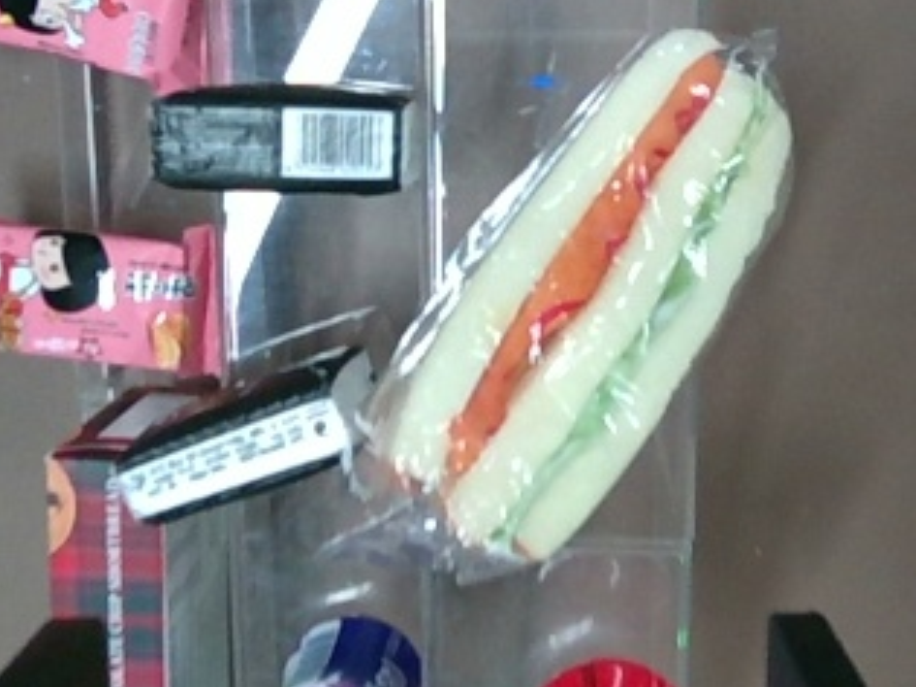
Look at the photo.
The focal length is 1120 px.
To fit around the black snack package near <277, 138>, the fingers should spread 3.0 centimeters.
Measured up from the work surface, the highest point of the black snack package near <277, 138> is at 14.6 centimeters.
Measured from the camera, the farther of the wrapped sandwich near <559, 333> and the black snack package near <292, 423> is the black snack package.
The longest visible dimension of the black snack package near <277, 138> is 7.6 centimeters.
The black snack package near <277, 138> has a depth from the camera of 32.4 centimeters.
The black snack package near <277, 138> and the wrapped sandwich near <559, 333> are 12.5 centimeters apart.
